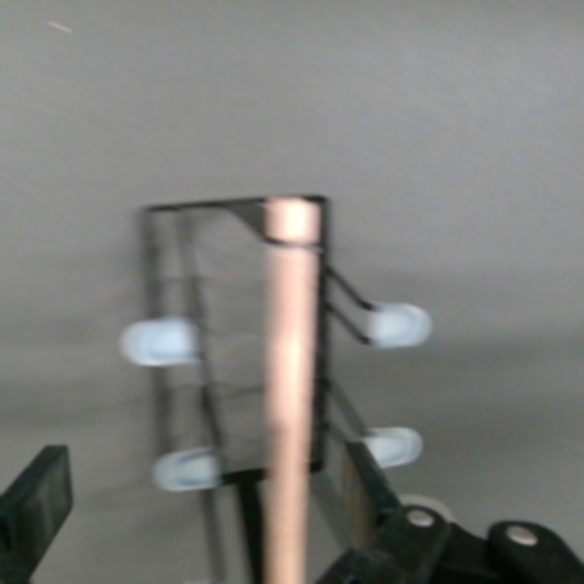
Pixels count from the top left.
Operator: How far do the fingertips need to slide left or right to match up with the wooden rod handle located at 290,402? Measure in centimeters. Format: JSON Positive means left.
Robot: {"left_cm": -3.3}
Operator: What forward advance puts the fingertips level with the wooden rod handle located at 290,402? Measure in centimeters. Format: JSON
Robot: {"value_cm": 4.4}
